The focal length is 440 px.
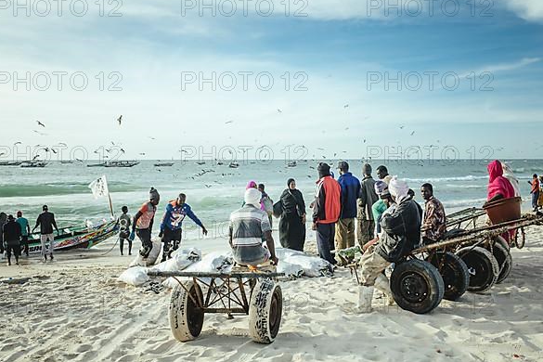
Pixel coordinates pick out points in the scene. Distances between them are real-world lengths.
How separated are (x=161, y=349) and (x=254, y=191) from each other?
211cm

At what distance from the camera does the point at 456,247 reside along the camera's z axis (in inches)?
260

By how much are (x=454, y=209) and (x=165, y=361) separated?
22528 millimetres

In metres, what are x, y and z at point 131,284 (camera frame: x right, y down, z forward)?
(-2.54, 1.88, 8.06)

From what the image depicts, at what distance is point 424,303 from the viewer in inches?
213

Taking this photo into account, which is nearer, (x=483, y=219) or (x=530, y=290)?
(x=530, y=290)

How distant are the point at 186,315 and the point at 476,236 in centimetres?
373

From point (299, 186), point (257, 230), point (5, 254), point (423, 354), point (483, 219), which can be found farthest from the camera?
point (299, 186)

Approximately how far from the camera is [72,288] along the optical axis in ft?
26.8

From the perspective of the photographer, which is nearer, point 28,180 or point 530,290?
point 530,290

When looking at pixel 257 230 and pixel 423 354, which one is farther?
pixel 257 230

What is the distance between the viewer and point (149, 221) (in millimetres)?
9292

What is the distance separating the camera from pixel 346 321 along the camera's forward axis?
5.46m

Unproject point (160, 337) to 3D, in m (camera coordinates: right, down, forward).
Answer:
(-1.32, 1.85, 5.26)

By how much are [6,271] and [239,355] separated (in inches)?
372

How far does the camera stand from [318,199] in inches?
323

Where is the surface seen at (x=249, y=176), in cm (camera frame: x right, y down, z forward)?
(-325, -60, 6494)

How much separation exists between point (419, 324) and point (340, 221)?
3.77m

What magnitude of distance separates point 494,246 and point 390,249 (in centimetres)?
233

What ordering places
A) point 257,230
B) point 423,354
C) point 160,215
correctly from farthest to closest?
point 160,215
point 257,230
point 423,354

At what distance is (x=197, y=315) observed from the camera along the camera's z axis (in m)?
5.19

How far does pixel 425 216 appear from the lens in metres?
6.73

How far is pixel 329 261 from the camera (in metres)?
8.53
